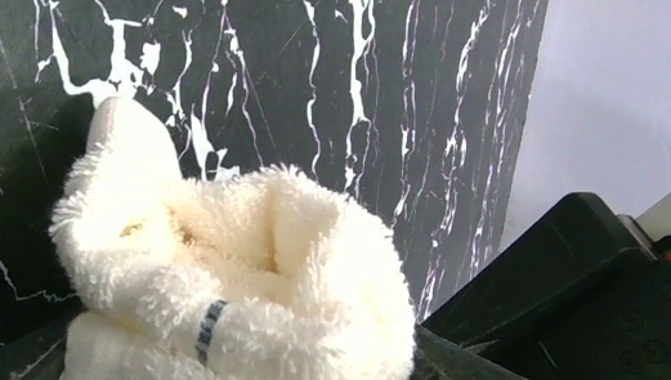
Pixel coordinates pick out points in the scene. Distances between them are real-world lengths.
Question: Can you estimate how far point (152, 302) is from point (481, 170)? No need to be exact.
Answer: Point (481, 170) and point (152, 302) are 440 mm apart.

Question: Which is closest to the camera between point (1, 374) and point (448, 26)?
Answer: Measured from the camera, the closer of point (1, 374) and point (448, 26) is point (1, 374).

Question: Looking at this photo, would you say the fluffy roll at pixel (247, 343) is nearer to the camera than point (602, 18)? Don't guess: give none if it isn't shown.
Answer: Yes

